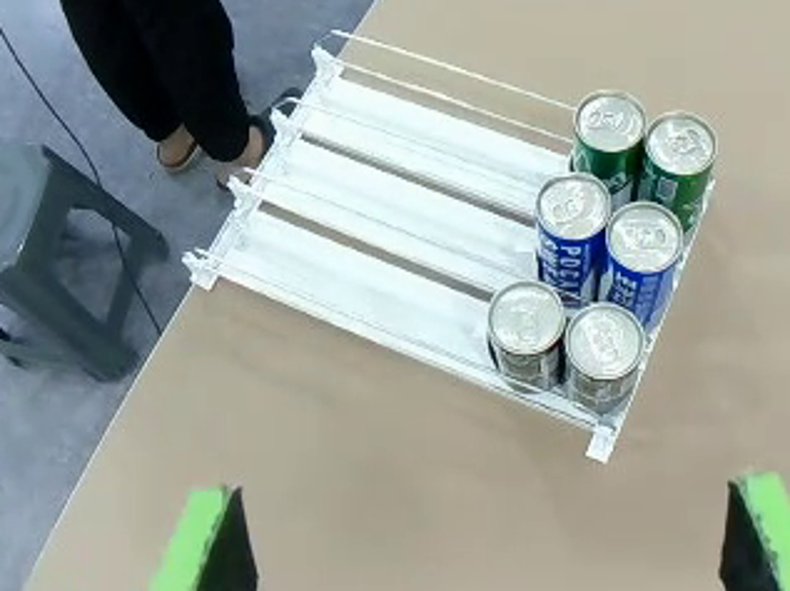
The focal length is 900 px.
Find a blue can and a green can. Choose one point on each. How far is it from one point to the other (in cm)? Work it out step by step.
Blue can: at (571, 205), depth: about 60.1 cm
Green can: at (681, 148), depth: about 61.4 cm
Offset across the image: about 8.8 cm
Depth offset = 61.4 - 60.1 = 1.3 cm
Straight-line distance = sqrt(offset across the image^2 + depth offset^2) = sqrt(8.8^2 + 1.3^2) = 8.9 cm
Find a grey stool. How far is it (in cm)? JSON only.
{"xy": [1, 198], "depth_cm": 135.3}
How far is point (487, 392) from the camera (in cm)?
69.2
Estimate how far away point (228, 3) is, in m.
2.092
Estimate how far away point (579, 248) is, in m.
0.604
